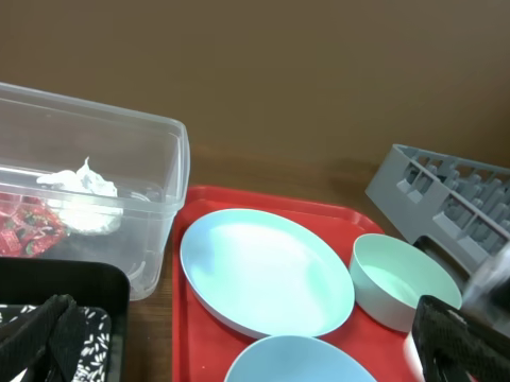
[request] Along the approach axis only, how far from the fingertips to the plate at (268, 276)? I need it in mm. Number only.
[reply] 220
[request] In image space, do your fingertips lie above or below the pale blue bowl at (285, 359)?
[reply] above
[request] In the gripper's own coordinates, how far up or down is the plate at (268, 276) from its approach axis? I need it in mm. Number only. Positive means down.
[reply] 171
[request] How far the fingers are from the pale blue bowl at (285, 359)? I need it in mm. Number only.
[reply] 183
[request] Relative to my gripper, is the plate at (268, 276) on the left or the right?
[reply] right
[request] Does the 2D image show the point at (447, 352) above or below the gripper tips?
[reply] below
